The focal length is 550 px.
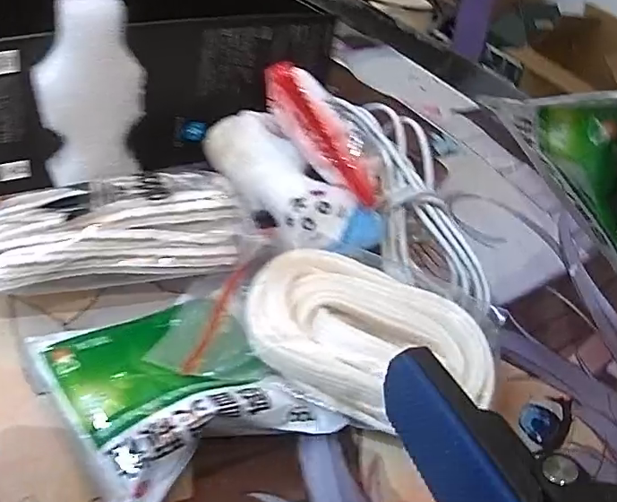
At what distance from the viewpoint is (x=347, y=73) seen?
0.392 metres

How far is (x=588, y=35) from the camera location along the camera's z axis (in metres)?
1.343

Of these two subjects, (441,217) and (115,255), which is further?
(441,217)

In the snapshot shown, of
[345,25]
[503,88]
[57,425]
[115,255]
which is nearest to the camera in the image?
[57,425]

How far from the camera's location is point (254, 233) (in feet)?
0.614

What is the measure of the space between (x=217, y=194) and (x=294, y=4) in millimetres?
146

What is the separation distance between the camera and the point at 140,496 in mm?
130

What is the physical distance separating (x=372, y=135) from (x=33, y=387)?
16.9 centimetres

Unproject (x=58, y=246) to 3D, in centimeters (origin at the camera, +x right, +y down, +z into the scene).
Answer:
(-7.9, -0.1, 16.2)

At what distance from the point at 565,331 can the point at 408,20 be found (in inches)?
43.21

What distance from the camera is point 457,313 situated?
0.179 m

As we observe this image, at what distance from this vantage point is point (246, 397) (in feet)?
0.506

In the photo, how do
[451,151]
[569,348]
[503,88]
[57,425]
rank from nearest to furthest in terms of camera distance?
[57,425], [569,348], [451,151], [503,88]

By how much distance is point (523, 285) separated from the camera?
0.243 m

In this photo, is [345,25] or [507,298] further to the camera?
[345,25]

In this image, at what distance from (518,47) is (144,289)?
1436 mm

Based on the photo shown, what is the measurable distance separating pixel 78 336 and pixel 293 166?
0.110 m

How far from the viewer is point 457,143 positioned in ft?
1.107

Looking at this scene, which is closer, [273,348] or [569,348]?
[273,348]

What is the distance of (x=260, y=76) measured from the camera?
25.2 centimetres

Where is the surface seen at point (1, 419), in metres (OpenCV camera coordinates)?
(-0.089, 0.054, 0.142)

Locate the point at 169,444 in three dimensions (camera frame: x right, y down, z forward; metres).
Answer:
(-0.034, 0.052, 0.137)

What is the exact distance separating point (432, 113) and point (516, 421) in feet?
0.780
